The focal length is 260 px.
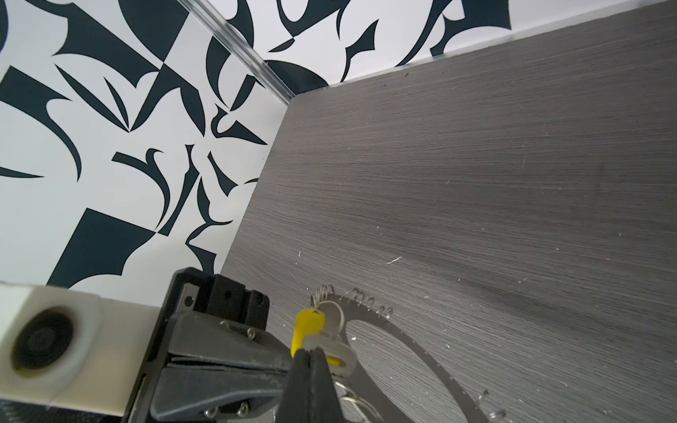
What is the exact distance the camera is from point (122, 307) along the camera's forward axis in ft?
0.421

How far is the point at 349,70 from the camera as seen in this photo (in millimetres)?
612

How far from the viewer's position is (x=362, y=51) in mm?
555

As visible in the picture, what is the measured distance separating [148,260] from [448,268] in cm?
62.0

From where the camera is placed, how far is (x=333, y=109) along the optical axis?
59.7 cm

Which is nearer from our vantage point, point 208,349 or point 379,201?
point 208,349

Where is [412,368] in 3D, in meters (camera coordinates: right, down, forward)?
(0.085, 0.173, 0.317)

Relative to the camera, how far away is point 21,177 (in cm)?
39.9

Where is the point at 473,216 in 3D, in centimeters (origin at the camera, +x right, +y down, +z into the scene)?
(16.4, 0.6, 34.3)

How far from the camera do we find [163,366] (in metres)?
0.125

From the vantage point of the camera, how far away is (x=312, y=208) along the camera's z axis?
0.516 m

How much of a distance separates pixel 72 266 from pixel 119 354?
1.762ft

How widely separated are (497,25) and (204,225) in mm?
700

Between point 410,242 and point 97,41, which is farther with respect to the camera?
point 97,41

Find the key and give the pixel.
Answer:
[307,325]

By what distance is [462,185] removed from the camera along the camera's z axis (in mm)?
366

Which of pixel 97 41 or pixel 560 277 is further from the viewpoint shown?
pixel 97 41

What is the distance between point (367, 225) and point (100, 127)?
551 mm
